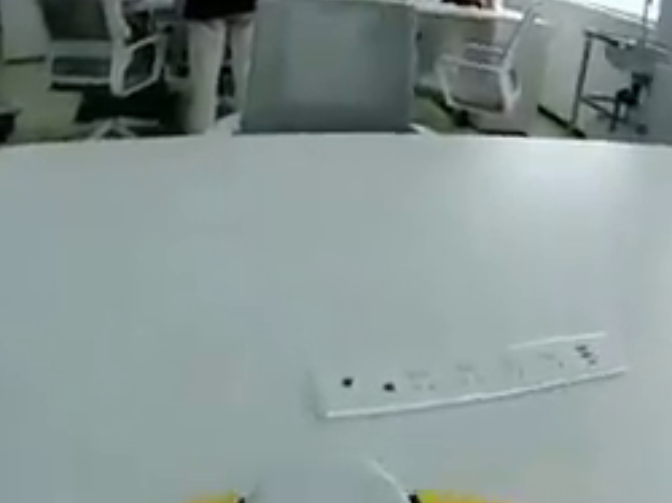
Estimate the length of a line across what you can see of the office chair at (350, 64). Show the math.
True size ≈ 45.1 cm
Endpoints: (251, 64), (412, 64)
Size in pixels = 412 - 251 = 161 px
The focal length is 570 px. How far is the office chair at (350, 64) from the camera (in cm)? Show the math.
Depth = focal length × true size / size in pixels = 570 × 45.1 / 161 = 159.7 cm
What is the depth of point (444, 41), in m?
3.284
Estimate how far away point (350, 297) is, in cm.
55.4
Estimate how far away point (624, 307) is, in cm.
56.1
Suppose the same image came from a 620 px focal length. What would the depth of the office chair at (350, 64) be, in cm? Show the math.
Depth = focal length × true size / size in pixels = 620 × 45.1 / 161 = 173.7 cm
